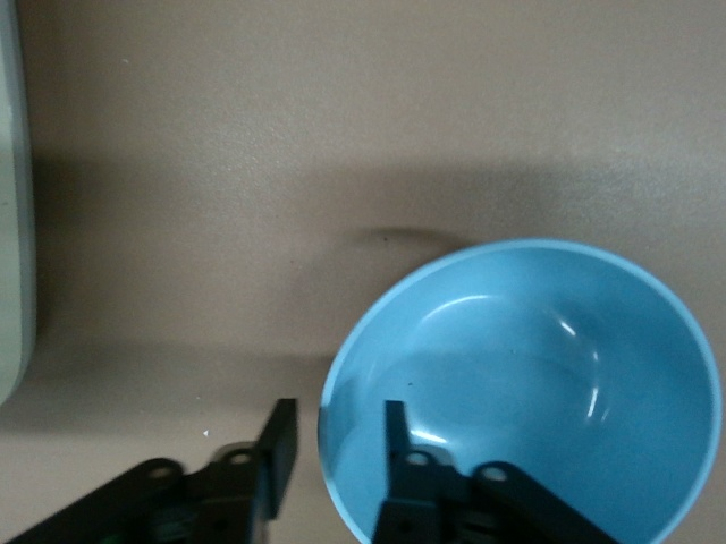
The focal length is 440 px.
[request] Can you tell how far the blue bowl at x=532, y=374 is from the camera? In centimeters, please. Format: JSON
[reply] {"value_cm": 19.1}
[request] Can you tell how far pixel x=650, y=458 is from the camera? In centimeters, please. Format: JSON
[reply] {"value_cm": 16.3}
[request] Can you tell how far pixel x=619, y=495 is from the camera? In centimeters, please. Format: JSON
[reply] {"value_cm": 16.7}
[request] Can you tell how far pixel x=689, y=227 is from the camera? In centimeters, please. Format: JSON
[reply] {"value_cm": 18.7}
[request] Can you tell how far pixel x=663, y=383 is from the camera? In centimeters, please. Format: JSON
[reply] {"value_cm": 16.1}
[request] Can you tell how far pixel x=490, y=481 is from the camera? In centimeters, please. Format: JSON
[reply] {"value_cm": 10.8}
